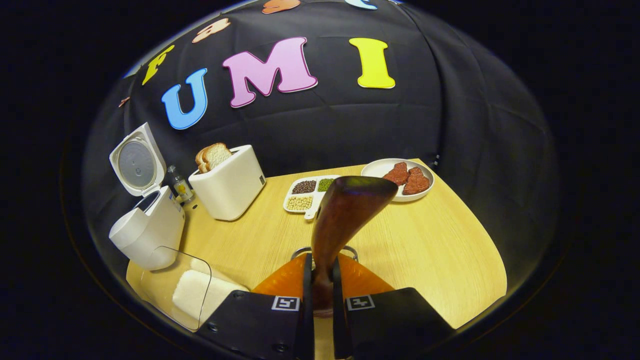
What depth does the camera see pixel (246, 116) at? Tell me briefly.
Around 53.0 cm.
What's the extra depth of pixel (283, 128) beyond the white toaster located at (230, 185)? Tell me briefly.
21.0 cm more distance.
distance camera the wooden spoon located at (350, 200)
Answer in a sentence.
It's roughly 7.6 cm from the lens.
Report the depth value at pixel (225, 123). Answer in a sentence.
Its depth is about 53.5 cm.
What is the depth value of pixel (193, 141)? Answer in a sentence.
That's 55.5 cm.
